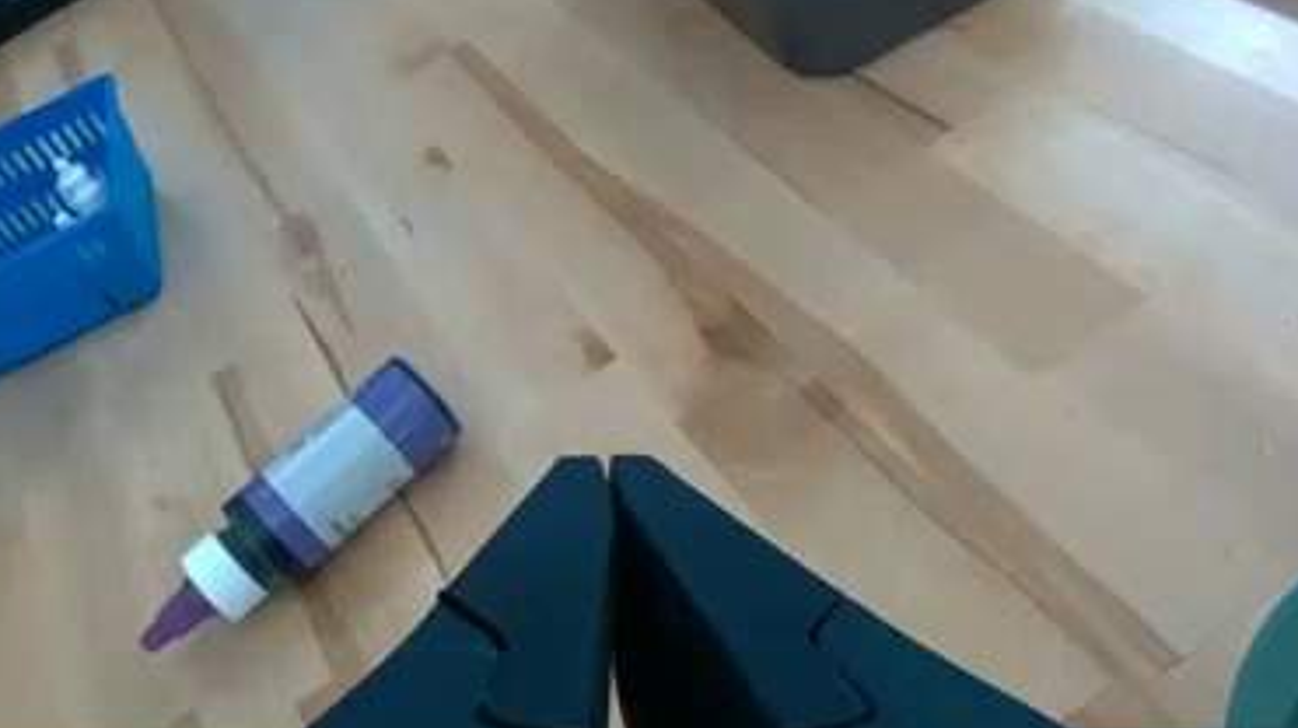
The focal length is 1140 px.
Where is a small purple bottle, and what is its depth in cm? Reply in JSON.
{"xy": [379, 439], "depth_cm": 36.1}
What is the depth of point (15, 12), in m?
0.743
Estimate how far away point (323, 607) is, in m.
0.363
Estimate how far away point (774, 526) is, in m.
0.327
